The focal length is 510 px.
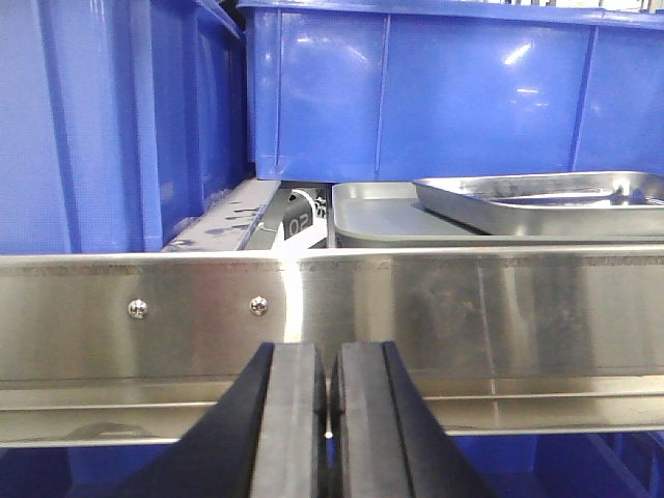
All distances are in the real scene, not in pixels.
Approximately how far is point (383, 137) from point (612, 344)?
0.958 ft

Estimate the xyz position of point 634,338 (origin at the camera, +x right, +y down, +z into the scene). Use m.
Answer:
(0.155, 0.055, 0.253)

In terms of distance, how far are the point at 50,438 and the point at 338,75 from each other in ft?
1.192

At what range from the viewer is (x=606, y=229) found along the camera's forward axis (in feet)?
0.949

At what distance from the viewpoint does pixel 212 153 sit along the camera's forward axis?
0.388 meters

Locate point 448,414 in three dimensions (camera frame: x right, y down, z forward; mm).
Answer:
(64, 93, 254)

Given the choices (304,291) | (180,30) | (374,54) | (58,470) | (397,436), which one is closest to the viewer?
(397,436)

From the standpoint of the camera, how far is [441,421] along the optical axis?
25.4cm

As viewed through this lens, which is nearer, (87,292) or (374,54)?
(87,292)

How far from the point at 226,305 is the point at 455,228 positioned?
194 mm

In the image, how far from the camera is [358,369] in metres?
0.099

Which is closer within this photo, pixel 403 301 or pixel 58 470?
pixel 403 301

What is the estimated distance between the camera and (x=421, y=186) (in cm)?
44.5

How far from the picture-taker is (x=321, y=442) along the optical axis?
0.085 m

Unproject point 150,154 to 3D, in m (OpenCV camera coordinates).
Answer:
(-0.095, -0.041, 0.291)

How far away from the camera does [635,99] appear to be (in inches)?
20.13

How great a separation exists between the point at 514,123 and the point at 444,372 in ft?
1.096

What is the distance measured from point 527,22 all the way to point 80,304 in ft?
1.481

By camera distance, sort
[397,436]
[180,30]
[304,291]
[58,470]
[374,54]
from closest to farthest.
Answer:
[397,436] < [304,291] < [180,30] < [374,54] < [58,470]

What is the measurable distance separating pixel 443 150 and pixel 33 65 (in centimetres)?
36.3

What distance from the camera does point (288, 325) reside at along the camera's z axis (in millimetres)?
240

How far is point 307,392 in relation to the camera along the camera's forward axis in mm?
93

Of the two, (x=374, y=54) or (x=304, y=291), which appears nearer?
(x=304, y=291)
